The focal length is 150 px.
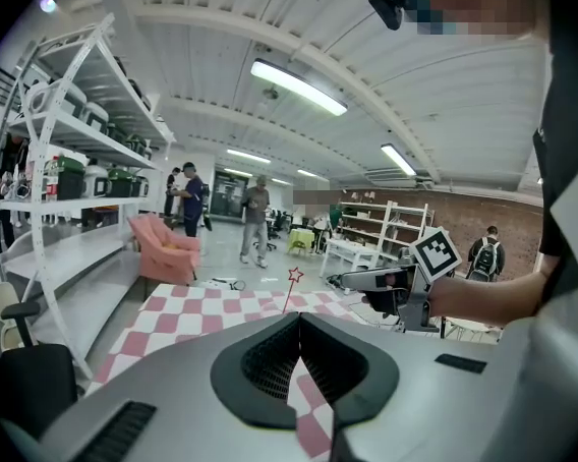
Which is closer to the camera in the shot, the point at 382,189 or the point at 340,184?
the point at 382,189

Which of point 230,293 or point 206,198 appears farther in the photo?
point 206,198

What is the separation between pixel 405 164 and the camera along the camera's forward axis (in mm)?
2309

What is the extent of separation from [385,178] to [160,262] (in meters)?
4.986

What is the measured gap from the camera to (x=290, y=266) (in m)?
3.298

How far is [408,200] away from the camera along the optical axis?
3476 millimetres

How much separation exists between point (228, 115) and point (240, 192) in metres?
3.185

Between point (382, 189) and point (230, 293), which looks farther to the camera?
point (382, 189)

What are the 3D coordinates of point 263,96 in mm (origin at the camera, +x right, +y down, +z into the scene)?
(-455, -2234, 2075)

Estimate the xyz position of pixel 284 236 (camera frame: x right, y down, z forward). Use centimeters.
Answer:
(-17.5, 21.1, 575.6)

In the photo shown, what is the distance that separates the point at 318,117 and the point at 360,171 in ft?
7.576

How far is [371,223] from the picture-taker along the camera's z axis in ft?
14.053

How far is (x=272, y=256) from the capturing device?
12.023ft

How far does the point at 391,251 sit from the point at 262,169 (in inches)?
200.27

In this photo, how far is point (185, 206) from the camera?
2345mm

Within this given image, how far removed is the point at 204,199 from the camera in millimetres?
2505

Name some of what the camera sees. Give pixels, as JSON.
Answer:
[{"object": "star stick", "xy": [292, 279]}]

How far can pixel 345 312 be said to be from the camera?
1.914 ft
